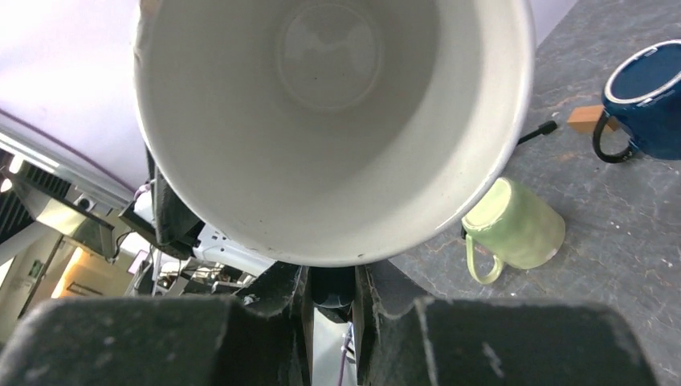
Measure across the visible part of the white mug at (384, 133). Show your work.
True size ~ 8.6 cm
Edge pixels: (143, 133), (519, 133)
Size in pixels = 519 - 143 = 376 px
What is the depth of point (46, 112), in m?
0.73
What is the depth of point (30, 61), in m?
0.68
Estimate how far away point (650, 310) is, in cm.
29.7
